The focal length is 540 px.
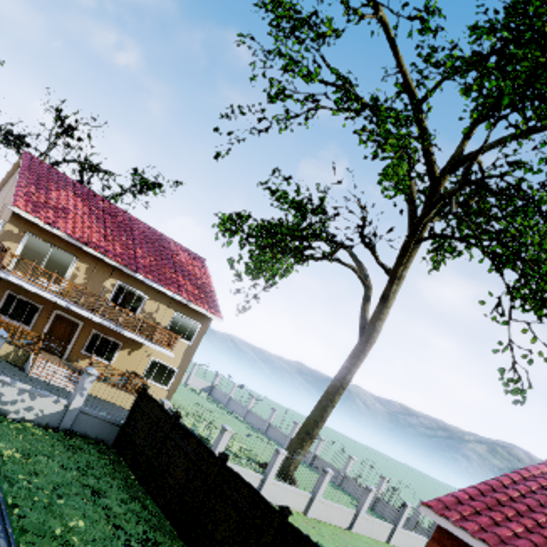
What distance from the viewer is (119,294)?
2843 centimetres

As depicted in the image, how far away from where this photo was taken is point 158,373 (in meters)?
30.5

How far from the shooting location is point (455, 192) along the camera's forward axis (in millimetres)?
24778

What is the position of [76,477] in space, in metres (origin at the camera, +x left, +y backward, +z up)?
(5.62, -14.10, -5.78)

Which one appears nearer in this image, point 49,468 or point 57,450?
point 49,468

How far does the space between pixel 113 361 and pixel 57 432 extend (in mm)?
11599

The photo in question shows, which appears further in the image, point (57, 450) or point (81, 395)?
point (81, 395)

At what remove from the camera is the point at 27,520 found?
10497 millimetres

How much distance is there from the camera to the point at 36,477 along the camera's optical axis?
12.9m

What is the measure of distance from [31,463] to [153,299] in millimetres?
16577

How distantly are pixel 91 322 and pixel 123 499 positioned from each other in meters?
14.8

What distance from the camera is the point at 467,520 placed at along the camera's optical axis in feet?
51.1

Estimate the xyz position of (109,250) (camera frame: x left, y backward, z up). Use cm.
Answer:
(885, -2745, 114)

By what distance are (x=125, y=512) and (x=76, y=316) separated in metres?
15.6

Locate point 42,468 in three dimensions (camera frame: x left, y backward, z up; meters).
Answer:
(6.36, -13.52, -5.38)

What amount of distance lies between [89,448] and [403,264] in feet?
65.5

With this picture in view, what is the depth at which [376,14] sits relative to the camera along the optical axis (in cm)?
2794

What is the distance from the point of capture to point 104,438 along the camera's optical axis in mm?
18384

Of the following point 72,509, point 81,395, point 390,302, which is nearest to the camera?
point 72,509

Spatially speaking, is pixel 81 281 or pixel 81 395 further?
pixel 81 281

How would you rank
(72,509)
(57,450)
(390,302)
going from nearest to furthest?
(72,509) < (57,450) < (390,302)

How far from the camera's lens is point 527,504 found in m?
16.5

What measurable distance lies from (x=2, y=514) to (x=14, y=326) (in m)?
16.9
